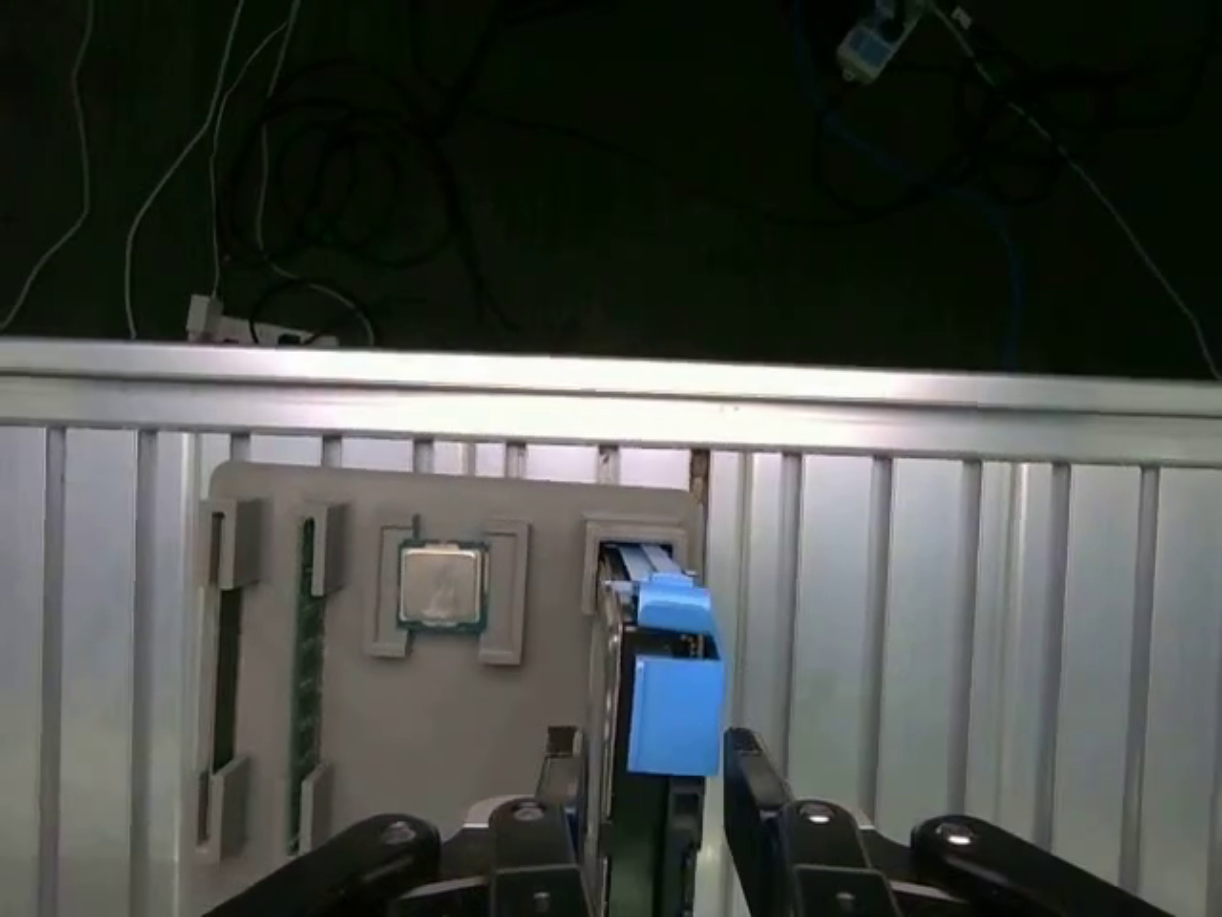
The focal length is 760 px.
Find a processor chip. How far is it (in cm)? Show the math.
Location: (442, 585)
Endpoints: (397, 585), (485, 588)
Apparent span = √((485 - 397)² + (588 - 585)²) = 88 px
True span ≈ 3.6 cm
Depth = focal length × true span / apparent span = 760 × 3.6 / 88 = 31.1 cm
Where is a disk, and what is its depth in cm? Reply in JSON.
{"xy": [669, 698], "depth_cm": 16.9}
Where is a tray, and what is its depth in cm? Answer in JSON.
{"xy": [438, 765], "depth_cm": 32.2}
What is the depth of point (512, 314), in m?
1.159
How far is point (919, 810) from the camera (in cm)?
33.2
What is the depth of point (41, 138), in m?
1.161
